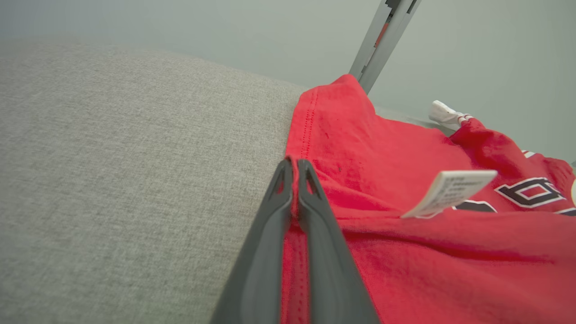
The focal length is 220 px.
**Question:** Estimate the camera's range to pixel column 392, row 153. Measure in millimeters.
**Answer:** 203

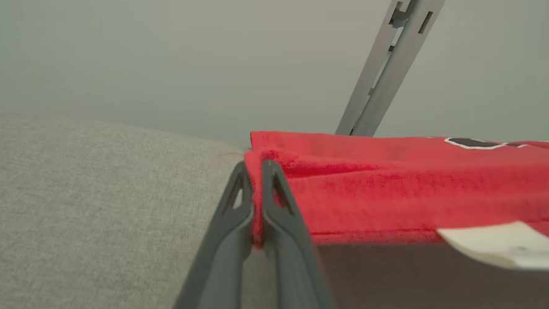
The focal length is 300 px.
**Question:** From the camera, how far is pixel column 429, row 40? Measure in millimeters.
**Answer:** 508

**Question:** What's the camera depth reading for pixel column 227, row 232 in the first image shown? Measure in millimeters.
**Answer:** 114

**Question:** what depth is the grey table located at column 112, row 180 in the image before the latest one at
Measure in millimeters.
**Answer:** 117

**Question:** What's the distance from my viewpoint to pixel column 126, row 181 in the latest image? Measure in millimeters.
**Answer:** 209

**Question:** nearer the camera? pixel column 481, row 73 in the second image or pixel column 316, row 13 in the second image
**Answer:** pixel column 316, row 13 in the second image

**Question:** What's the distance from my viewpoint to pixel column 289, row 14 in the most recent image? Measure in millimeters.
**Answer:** 458

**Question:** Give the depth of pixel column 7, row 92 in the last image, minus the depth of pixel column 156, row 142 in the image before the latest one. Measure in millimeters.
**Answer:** 323

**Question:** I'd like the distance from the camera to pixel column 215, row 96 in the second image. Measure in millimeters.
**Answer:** 524

